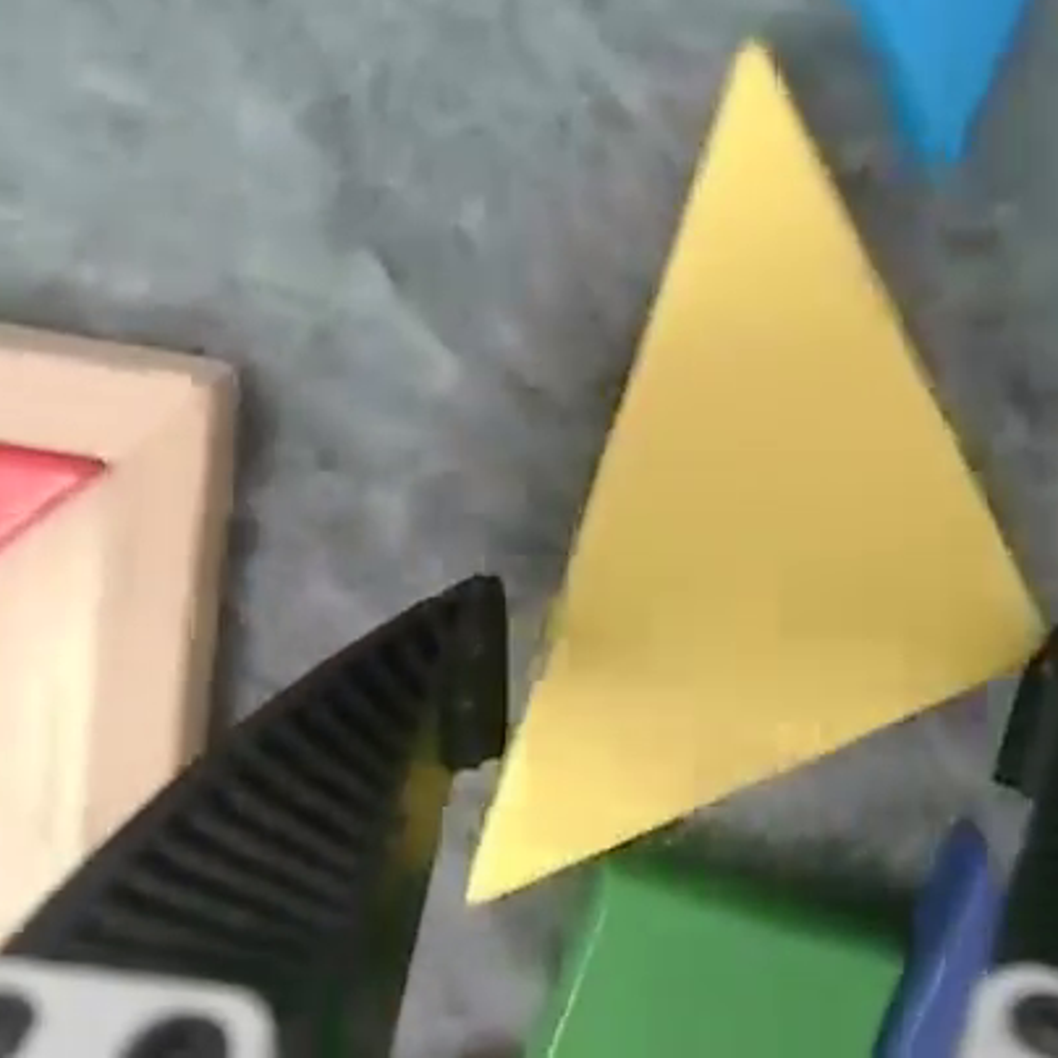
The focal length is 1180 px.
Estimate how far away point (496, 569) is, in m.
0.14
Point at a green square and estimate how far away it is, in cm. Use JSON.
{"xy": [687, 967], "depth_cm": 13.6}
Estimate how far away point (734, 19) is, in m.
0.12
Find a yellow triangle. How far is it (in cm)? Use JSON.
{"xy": [792, 574], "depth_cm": 12.8}
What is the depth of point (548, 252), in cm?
13.0
